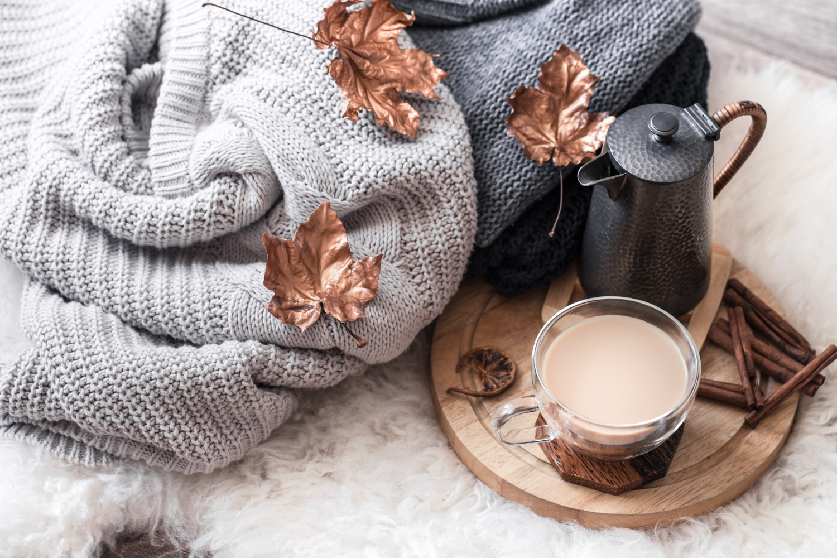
<question>Tell me how far into the scene the metal teapot at pixel <659, 203> sits, measured from the camera. Measure in metres.</question>
<answer>0.64 m</answer>
<question>Depth to the cinnamon stick at pixel <760, 360>, please. Measure in metres.</question>
<answer>0.70 m</answer>
<question>What is the depth value of the glass mug at pixel <587, 427> (metres)?</question>
<answer>0.62 m</answer>
<question>So how far away from us is the carved wood coaster at pixel <610, 469> in this picture (metres)?</question>
<answer>0.66 m</answer>
<question>Depth to the teapot lid at pixel <662, 142>, please. Measure in metres.</question>
<answer>0.63 m</answer>
